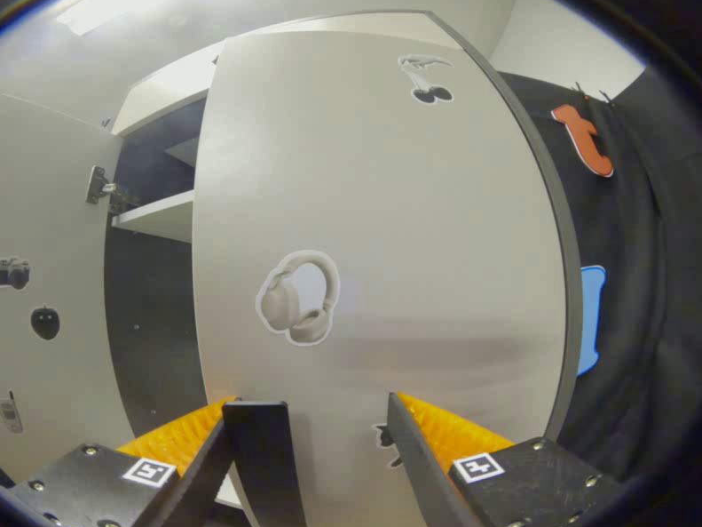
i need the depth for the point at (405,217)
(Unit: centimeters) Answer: 16.4 cm or so.
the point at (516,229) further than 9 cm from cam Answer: yes
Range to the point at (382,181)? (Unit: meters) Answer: Its depth is about 0.167 m.
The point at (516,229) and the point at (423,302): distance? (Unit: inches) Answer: The distance is about 3.4 in.
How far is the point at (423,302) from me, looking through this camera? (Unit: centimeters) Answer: 15.6 cm, roughly.
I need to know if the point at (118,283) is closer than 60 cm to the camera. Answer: yes
